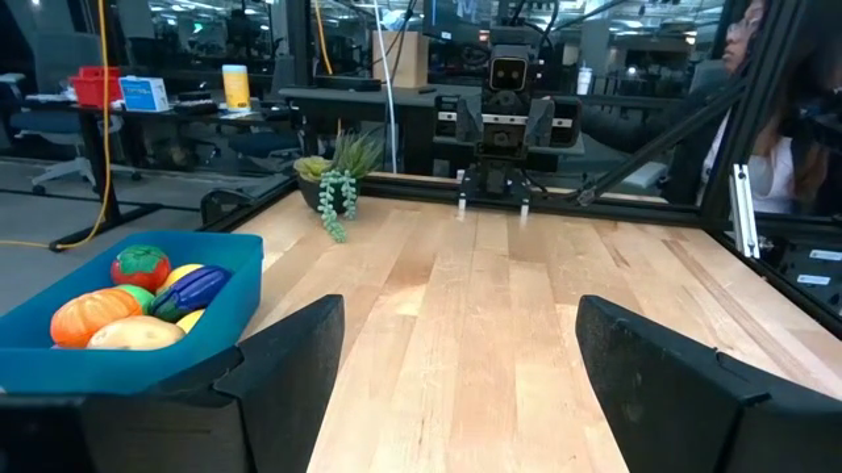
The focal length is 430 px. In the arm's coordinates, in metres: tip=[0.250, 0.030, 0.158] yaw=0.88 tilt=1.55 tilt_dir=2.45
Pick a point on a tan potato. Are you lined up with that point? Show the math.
Tan potato: at (138, 333)
Going straight down, the gripper lands: below the image
Gap right in the image ≈ -0.190 m
Gap up in the image ≈ 0.135 m
Image right, in the arm's axes = (cos(yaw), sin(yaw)) = (cos(0.88), sin(0.88)) = (0.637, 0.771)
Image up, in the arm's axes = (-sin(yaw), cos(yaw)) = (-0.771, 0.637)
Move = gap right * image right + gap up * image up = -0.190 * (0.637, 0.771) + 0.135 * (-0.771, 0.637) = (-0.225, -0.060) m
New position = tip + move = (0.250, 0.030) + (-0.225, -0.060) = (0.025, -0.030) m
Distance to move = sqrt((-0.225)^2 + (-0.060)^2) = 0.233 m
Lined up (within 0.02 m)? 0.233 >= 0.02, so no
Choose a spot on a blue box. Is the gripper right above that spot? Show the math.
Blue box: at (42, 369)
Going straight down, the gripper lands: below the image
Gap right in the image ≈ -0.225 m
Gap up in the image ≈ 0.102 m
Image right, in the arm's axes = (cos(yaw), sin(yaw)) = (cos(0.88), sin(0.88)) = (0.637, 0.771)
Image up, in the arm's axes = (-sin(yaw), cos(yaw)) = (-0.771, 0.637)
Move = gap right * image right + gap up * image up = -0.225 * (0.637, 0.771) + 0.102 * (-0.771, 0.637) = (-0.222, -0.109) m
New position = tip + move = (0.250, 0.030) + (-0.222, -0.109) = (0.028, -0.079) m
Distance to move = sqrt((-0.222)^2 + (-0.109)^2) = 0.247 m
Lined up (within 0.02 m)? 0.247 >= 0.02, so no
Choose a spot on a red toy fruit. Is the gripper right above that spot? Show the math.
Red toy fruit: at (141, 263)
Going straight down, the gripper lands: below the image
Gap right in the image ≈ -0.252 m
Gap up in the image ≈ 0.237 m
Image right, in the arm's axes = (cos(yaw), sin(yaw)) = (cos(0.88), sin(0.88)) = (0.637, 0.771)
Image up, in the arm's axes = (-sin(yaw), cos(yaw)) = (-0.771, 0.637)
Move = gap right * image right + gap up * image up = -0.252 * (0.637, 0.771) + 0.237 * (-0.771, 0.637) = (-0.343, -0.043) m
New position = tip + move = (0.250, 0.030) + (-0.343, -0.043) = (-0.093, -0.013) m
Distance to move = sqrt((-0.343)^2 + (-0.043)^2) = 0.346 m
Lined up (within 0.02 m)? 0.346 >= 0.02, so no
